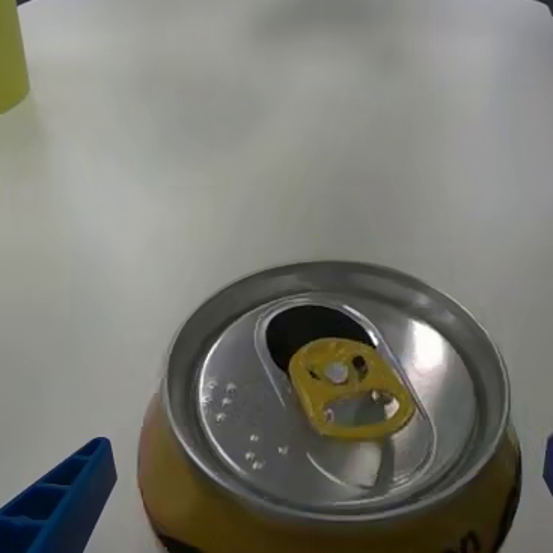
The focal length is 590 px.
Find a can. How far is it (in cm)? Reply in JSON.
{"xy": [324, 494], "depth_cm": 8.4}
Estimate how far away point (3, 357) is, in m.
0.255
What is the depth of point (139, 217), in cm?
34.6
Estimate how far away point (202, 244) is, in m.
0.327
